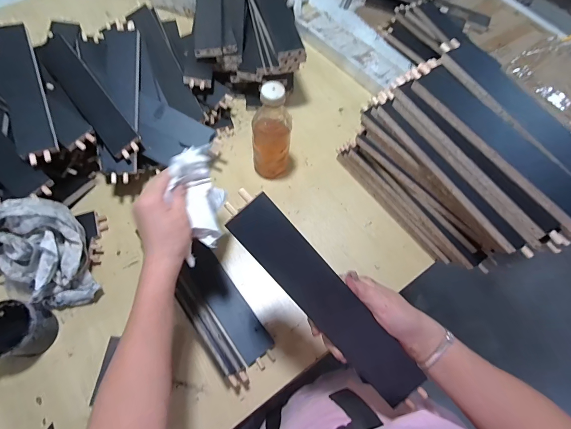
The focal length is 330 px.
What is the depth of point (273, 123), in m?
0.573
